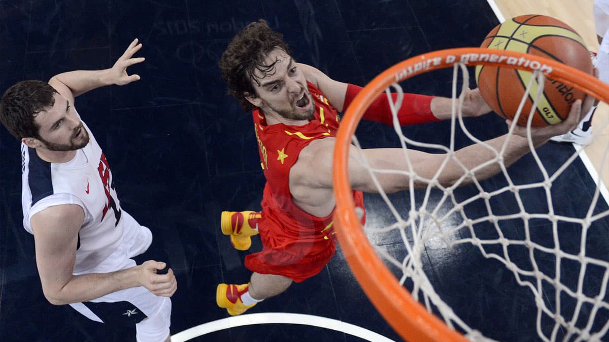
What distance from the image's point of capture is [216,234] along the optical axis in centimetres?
383

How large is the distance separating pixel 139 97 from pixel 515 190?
3203 millimetres

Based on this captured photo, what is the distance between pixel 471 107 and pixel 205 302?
6.62 feet

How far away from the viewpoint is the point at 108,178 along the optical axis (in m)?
3.00

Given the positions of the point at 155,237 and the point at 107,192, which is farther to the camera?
the point at 155,237

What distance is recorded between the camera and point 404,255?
3.73 meters

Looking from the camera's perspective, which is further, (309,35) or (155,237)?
(309,35)

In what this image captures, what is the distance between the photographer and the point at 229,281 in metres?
3.61

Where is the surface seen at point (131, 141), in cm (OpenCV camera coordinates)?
(-132, -23, 422)

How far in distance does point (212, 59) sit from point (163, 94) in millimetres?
546

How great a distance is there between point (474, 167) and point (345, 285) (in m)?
1.65

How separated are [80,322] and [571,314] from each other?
3.05 m

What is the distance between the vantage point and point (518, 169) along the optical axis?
4125 mm

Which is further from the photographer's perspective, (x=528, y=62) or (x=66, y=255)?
(x=66, y=255)

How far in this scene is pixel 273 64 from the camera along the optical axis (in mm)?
2699

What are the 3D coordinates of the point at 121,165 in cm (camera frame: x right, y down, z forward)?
(-136, -4, 411)

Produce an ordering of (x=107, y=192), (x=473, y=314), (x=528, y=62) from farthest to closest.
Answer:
(x=473, y=314)
(x=107, y=192)
(x=528, y=62)

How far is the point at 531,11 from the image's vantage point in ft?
17.4

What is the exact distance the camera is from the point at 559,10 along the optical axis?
17.4ft

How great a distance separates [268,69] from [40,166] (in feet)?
3.82

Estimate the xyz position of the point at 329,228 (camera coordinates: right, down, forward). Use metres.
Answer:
(0.13, 0.32, 3.03)

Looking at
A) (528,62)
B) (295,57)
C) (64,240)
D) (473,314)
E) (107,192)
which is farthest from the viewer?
(295,57)

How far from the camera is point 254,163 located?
4168 mm
